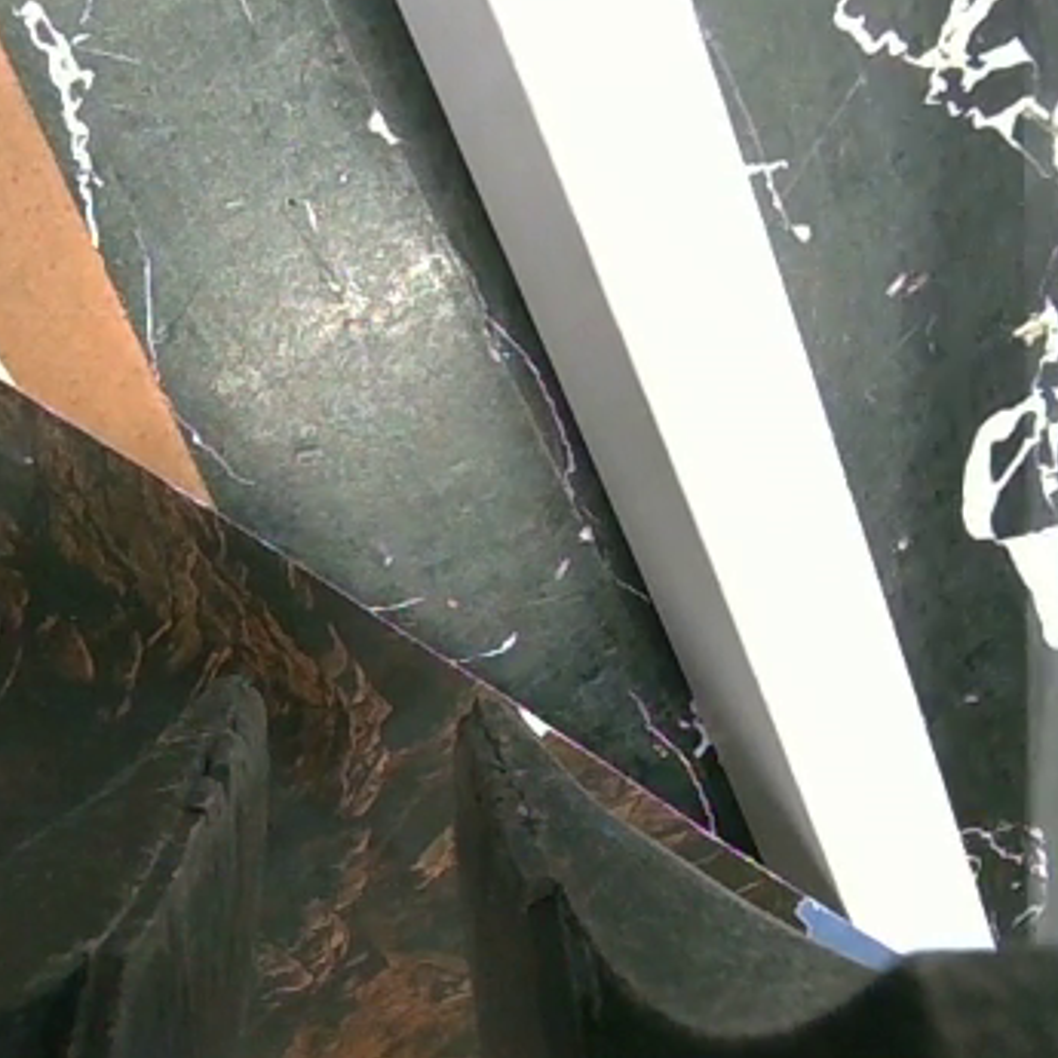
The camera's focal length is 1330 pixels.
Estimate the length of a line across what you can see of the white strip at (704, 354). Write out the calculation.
Real span ~ 2.7 cm
Endpoints: (573, 407), (792, 319)
Span in pixels = sqrt((792 - 573)**2 + (407 - 319)**2) = 236 px
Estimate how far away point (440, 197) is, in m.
0.154
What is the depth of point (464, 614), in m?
0.174
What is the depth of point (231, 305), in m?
0.150
